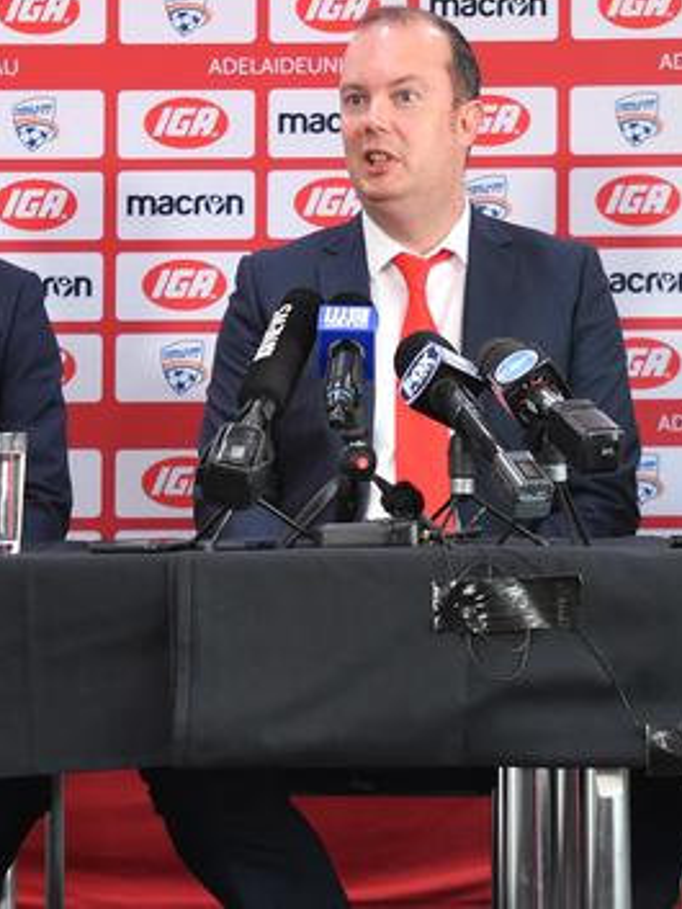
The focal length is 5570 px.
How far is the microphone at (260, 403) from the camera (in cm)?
473.5
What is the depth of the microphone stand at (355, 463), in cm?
474.7
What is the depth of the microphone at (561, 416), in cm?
470.3
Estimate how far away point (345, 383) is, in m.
4.772
